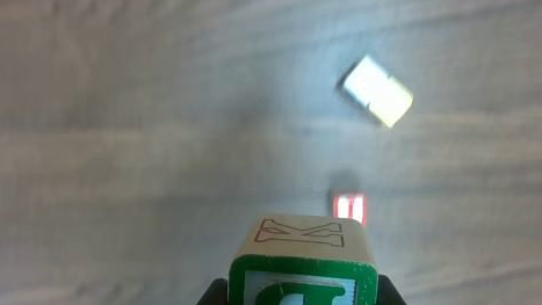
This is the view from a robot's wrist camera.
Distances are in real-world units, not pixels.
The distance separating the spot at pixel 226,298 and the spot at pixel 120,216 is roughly 343 millimetres.
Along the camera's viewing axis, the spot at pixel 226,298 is 80 millimetres out.
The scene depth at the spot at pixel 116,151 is 383 millimetres.
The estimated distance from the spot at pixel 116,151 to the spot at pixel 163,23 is 132 millimetres.
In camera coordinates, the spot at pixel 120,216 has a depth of 390 millimetres.
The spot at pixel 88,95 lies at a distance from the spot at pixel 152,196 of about 115 millimetres.
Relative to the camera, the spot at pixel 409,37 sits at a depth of 363 millimetres.
